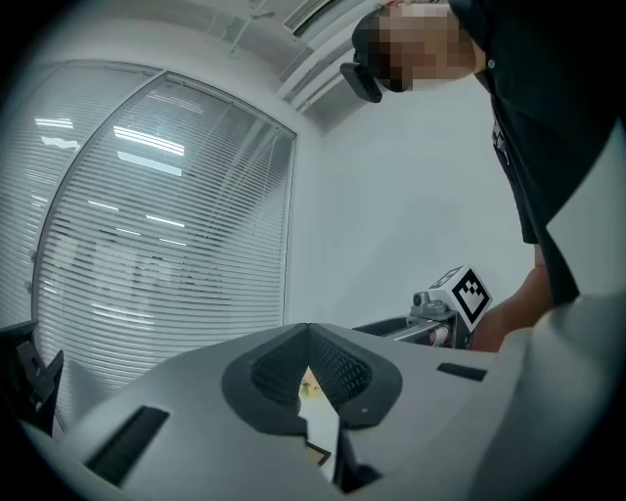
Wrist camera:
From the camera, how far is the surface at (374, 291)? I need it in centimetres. 64.2
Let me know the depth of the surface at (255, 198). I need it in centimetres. 73.6
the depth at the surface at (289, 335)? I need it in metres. 0.089
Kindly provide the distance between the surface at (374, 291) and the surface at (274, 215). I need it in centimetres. 64.9
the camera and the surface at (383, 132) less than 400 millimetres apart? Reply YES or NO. NO
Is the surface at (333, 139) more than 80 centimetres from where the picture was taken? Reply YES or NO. YES
